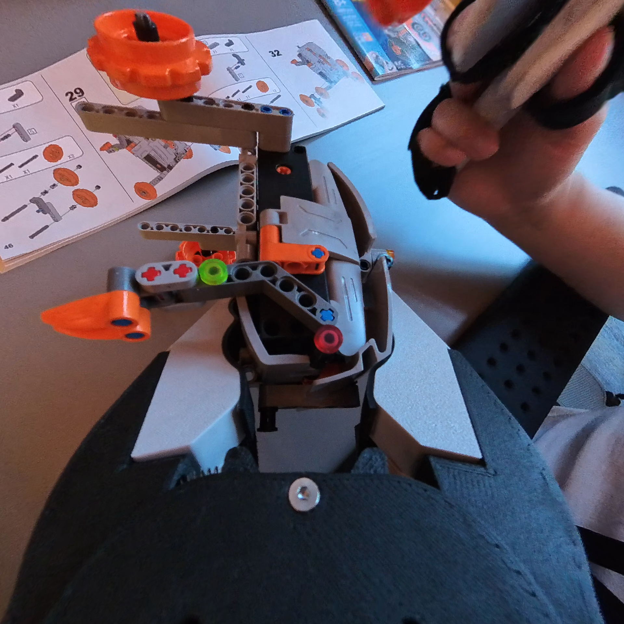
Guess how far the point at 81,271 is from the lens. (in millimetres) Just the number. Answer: 175
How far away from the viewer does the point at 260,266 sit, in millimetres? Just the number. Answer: 84
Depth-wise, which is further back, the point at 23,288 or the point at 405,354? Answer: point at 23,288
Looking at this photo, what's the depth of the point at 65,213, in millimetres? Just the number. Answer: 179
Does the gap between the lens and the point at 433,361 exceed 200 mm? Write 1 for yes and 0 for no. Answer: 0
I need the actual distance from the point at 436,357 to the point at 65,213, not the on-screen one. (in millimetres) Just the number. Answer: 243
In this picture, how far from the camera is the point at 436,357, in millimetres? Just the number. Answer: 87
